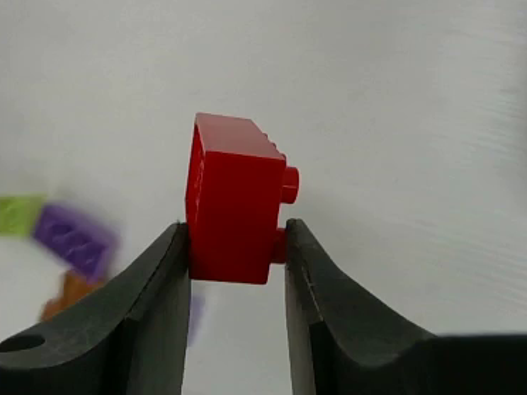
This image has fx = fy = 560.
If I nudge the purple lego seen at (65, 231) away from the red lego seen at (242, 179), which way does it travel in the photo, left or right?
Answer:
left
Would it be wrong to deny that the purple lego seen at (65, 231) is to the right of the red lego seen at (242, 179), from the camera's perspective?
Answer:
no
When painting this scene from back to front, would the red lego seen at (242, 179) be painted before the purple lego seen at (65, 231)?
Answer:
no
